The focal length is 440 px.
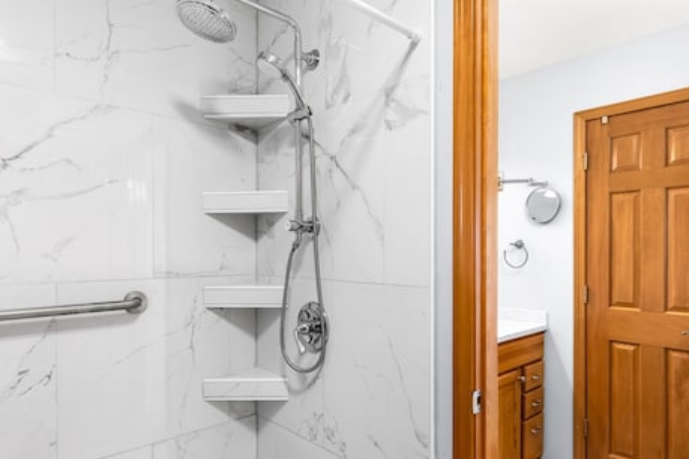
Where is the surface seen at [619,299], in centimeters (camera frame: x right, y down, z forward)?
(148, 38, 235)

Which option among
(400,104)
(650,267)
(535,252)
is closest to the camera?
(400,104)

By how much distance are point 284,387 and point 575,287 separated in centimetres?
183

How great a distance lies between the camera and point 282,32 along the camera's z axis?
1.62 meters

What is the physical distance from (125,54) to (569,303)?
8.15ft

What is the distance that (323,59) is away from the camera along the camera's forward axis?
4.74 ft

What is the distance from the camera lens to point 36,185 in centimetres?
124

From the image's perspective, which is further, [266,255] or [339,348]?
[266,255]

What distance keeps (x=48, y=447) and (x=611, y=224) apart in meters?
2.64

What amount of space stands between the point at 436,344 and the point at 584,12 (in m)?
1.86

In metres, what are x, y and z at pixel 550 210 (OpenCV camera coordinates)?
(1.21, -0.11, 2.58)

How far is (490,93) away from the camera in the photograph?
1.09 meters

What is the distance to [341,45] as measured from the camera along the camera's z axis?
1.38 m

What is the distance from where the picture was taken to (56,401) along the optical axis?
1.24 m

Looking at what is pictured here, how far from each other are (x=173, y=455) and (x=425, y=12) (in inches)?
61.8

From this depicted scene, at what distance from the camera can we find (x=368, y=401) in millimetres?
1256

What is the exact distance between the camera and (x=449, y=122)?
3.63ft

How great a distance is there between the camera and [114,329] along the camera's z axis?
53.7 inches

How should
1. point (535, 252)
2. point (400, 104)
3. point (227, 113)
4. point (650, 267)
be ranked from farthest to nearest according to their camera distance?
1. point (535, 252)
2. point (650, 267)
3. point (227, 113)
4. point (400, 104)

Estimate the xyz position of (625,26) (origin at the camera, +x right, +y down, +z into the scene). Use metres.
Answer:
(1.40, -1.01, 2.21)

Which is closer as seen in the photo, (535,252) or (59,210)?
(59,210)

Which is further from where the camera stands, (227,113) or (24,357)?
(227,113)

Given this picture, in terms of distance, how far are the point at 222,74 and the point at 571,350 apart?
232 cm
